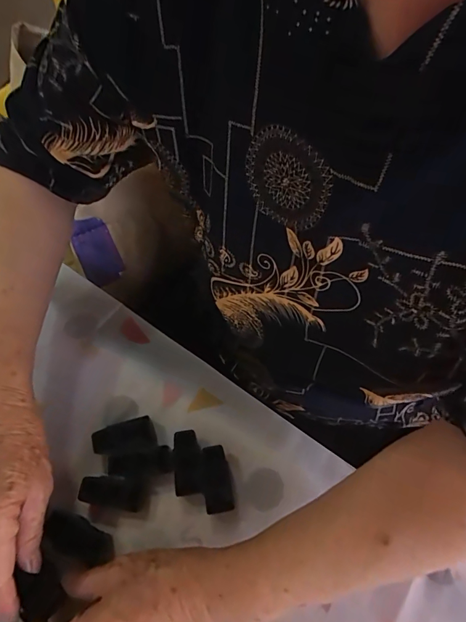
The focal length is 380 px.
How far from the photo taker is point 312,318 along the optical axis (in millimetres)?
295

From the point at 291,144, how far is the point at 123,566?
0.30 meters

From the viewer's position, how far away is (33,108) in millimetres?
284

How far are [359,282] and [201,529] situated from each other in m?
0.23

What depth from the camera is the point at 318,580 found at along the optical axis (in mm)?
232

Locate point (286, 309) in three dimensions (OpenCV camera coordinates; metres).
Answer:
(0.044, -0.001, 0.308)

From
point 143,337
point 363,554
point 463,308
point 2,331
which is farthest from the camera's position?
point 143,337

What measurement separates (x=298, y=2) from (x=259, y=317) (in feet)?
0.74

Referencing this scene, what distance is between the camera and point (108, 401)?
1.161 feet

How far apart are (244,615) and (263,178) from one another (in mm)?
276

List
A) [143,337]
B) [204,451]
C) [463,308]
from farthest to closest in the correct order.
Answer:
[143,337], [204,451], [463,308]

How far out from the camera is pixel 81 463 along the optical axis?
0.33 meters

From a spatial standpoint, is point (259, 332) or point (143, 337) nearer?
point (259, 332)

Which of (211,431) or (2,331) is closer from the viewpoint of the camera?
(2,331)

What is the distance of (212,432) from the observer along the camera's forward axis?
34.4cm

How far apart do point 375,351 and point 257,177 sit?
0.490ft

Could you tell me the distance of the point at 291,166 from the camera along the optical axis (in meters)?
0.22

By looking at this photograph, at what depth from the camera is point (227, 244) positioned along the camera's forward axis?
0.30 metres

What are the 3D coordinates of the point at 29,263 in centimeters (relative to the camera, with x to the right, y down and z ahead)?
(-16.9, -3.9, 31.4)

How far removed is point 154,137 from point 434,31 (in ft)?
0.65

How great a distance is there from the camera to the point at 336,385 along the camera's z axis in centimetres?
33.7

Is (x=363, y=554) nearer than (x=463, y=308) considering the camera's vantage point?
No

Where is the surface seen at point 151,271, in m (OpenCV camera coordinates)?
(-0.112, -0.055, 0.521)
